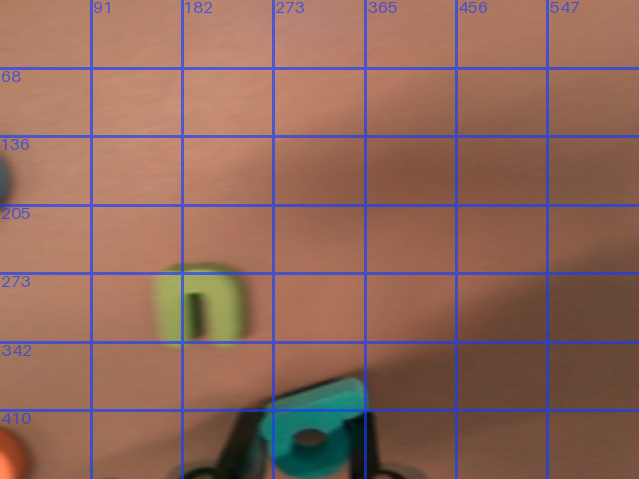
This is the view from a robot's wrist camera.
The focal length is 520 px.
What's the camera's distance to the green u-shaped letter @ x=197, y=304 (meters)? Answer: 0.159 m
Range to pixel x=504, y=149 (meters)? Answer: 0.147 m
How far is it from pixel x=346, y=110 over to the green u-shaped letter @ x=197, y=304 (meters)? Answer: 0.072 m
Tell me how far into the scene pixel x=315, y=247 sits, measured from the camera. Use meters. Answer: 0.156 m
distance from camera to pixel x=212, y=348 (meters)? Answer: 0.163 m
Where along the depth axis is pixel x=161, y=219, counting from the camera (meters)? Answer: 0.157 m
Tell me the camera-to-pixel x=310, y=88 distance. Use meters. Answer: 0.148 m
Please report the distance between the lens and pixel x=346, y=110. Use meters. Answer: 0.148 m
